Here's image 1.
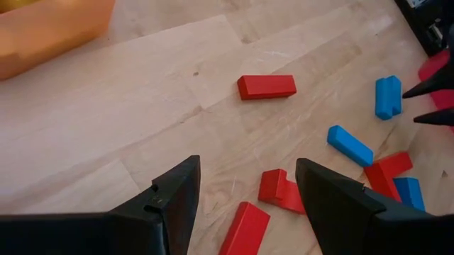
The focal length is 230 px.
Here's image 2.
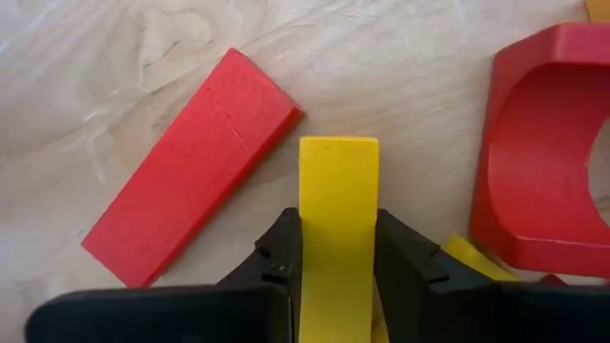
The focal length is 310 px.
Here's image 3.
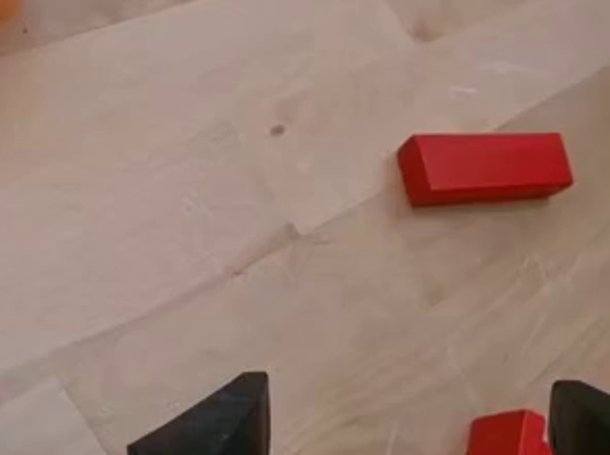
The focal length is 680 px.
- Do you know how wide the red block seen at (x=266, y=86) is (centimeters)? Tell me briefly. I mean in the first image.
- Around 2.8 cm, I'd say.
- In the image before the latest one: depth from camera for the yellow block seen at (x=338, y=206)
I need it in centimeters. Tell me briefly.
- Estimated at 9.0 cm.
